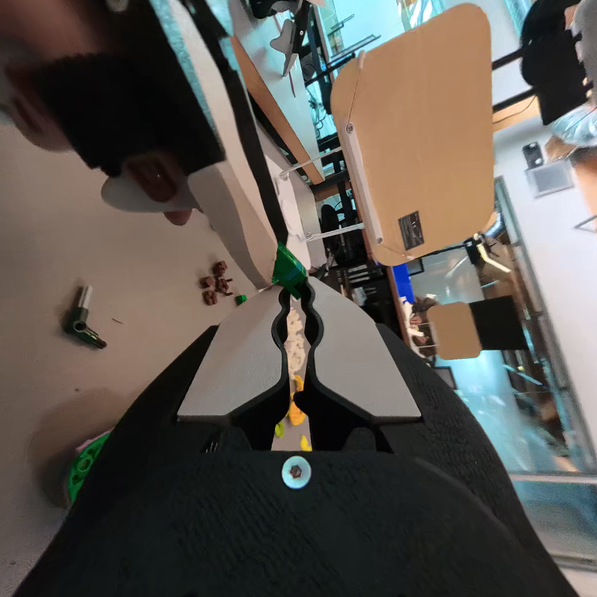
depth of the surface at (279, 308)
Somewhere near 10.3 centimeters.
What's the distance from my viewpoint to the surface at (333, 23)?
Roughly 361.3 centimeters.
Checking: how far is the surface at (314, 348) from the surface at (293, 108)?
Best guess: 68.9 centimeters.
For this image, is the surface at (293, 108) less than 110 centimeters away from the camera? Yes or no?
yes
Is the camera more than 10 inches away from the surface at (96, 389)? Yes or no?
no
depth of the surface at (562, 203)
It's 304.9 centimeters away.
